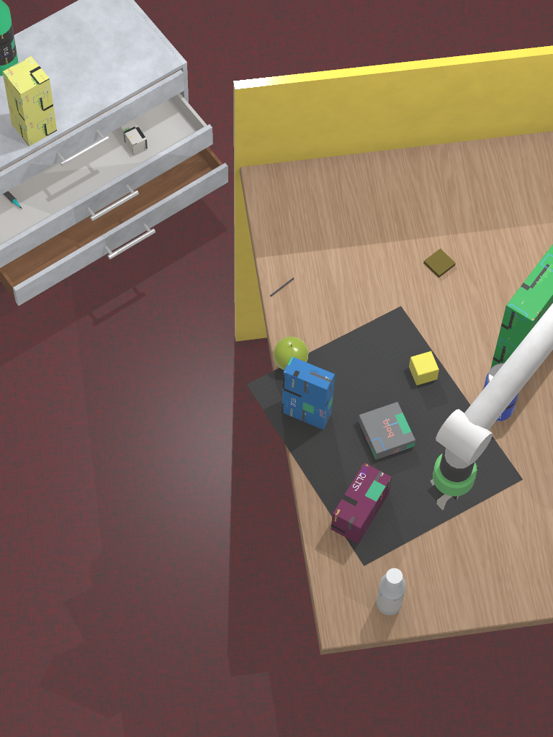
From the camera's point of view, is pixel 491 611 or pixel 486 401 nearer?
pixel 486 401

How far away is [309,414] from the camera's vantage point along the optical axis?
3.740 m

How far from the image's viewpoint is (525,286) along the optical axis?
3.590 m

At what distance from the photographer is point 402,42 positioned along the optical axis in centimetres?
516.4

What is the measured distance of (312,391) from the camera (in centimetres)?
365.6

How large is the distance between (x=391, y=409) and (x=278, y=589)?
0.820 metres

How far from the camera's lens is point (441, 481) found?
3224mm

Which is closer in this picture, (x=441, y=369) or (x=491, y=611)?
(x=491, y=611)

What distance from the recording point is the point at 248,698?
4.306 m

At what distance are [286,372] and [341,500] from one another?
0.261 m

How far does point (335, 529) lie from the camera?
366.2cm

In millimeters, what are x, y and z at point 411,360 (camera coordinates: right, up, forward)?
(265, 16, 3803)

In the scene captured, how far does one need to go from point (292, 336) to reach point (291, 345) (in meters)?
0.089

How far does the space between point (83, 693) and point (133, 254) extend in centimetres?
114.5

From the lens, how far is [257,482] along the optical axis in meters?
4.554

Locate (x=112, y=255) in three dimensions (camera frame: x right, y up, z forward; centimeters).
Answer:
(-38.7, 26.8, 457.4)

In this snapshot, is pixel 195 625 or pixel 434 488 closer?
pixel 434 488
